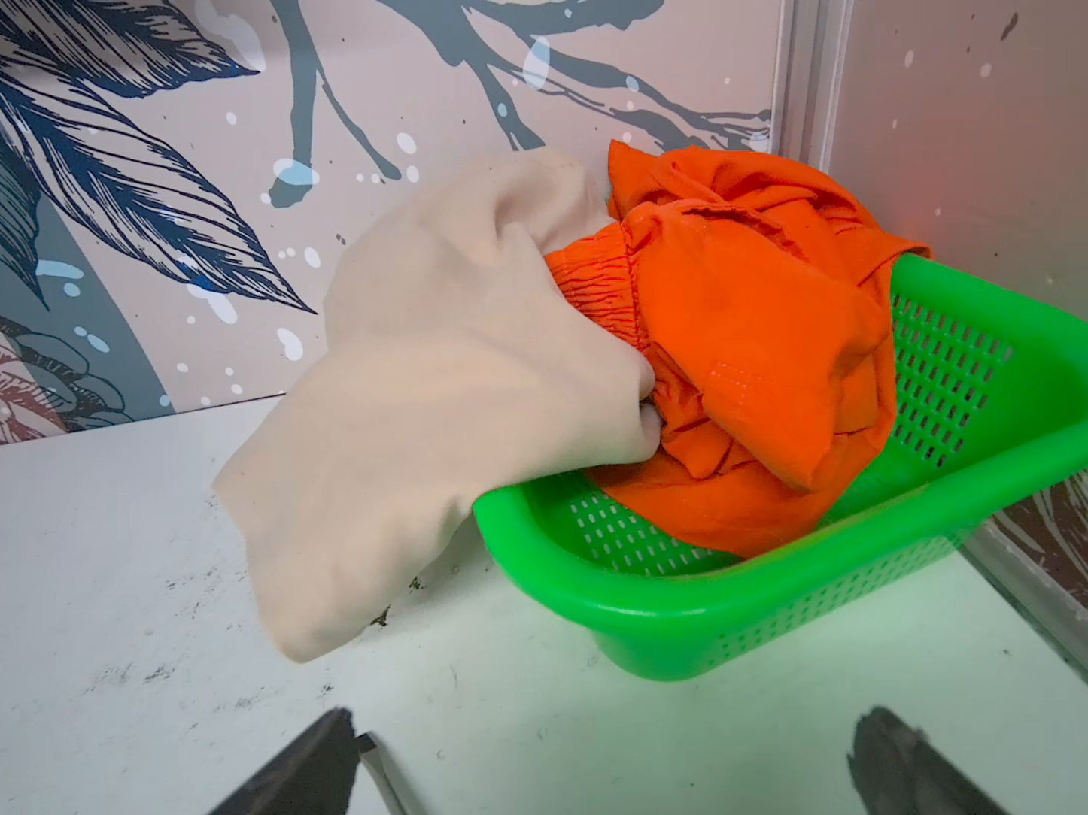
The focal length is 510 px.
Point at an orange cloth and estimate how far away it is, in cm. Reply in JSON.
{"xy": [738, 274], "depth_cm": 23.2}
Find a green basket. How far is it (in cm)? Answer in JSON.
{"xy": [1024, 399], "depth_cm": 22.8}
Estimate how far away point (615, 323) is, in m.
0.25
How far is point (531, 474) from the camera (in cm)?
17.6
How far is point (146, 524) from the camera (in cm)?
31.4
